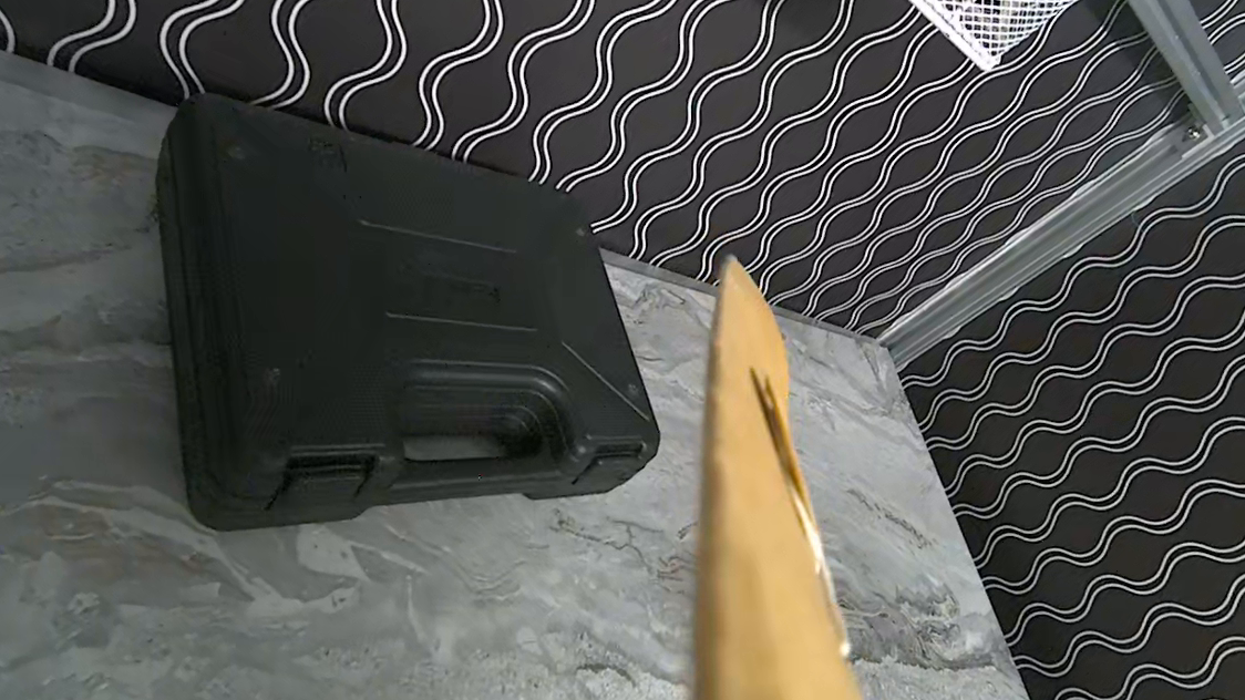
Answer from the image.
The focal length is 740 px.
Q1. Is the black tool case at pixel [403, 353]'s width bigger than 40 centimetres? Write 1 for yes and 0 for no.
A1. 0

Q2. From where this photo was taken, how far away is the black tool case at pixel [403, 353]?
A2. That's 34.8 centimetres.

